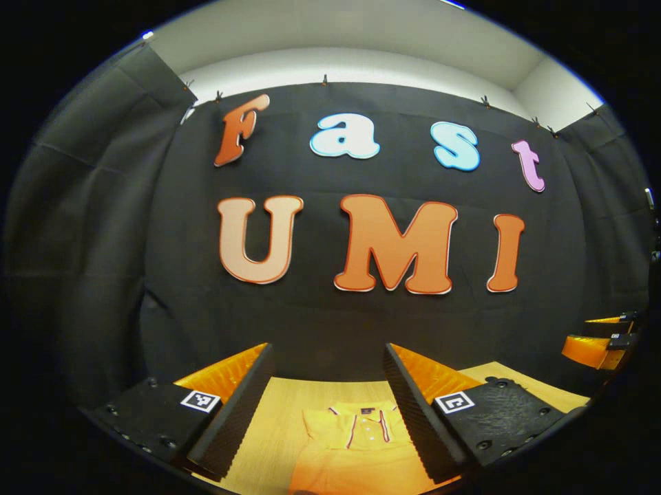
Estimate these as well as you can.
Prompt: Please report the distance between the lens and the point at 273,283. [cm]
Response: 62.2 centimeters

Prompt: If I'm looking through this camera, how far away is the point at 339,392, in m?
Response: 0.568 meters

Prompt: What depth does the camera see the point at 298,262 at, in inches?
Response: 24.7 inches

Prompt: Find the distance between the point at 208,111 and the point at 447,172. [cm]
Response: 110.4 centimeters

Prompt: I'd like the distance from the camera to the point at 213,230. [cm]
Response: 64.2 centimeters

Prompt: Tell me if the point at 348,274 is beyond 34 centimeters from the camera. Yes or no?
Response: Yes

